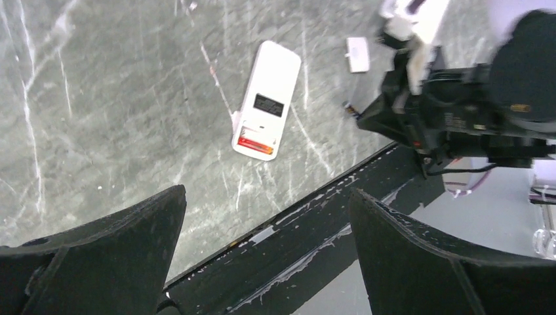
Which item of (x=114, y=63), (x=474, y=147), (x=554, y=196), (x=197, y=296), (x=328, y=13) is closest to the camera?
(x=114, y=63)

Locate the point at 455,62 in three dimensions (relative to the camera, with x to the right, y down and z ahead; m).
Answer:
(0.331, -0.181, 0.521)

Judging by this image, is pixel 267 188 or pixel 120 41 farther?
pixel 267 188

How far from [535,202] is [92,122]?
2.951 feet

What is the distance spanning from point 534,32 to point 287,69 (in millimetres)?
226

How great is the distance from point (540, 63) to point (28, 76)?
1.200 ft

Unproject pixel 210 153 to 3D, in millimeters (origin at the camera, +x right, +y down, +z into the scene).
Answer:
(-73, -7, 312)

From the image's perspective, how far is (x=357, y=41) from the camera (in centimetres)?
40.2

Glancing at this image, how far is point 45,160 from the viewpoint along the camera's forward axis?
0.245 metres

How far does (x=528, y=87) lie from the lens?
0.510ft

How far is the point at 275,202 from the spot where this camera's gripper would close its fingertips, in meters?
0.205

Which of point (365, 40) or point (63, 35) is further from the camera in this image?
point (365, 40)

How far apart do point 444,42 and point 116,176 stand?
560 millimetres

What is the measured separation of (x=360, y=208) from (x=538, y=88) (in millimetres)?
124

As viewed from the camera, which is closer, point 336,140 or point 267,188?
point 267,188

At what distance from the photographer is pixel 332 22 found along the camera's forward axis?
0.387 meters

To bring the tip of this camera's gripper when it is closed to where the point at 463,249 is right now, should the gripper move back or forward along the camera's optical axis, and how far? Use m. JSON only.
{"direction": "back", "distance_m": 0.078}

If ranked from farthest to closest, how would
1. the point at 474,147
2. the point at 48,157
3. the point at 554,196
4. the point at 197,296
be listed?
the point at 554,196
the point at 474,147
the point at 197,296
the point at 48,157

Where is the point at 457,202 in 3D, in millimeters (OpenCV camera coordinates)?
(339, 81, 526)

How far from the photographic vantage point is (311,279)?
37.1 centimetres

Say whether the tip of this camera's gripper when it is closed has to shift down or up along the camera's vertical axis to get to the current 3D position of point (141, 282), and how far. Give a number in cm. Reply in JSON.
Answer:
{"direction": "down", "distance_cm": 2.7}

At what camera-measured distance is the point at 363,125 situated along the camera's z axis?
357 mm

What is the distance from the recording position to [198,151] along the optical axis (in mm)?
306

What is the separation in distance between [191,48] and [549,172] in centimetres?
82.3

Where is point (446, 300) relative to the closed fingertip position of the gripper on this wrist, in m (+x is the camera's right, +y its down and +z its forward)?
(0.045, 0.015, -0.085)

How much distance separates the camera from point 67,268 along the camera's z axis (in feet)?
0.217

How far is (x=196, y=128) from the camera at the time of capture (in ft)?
1.000
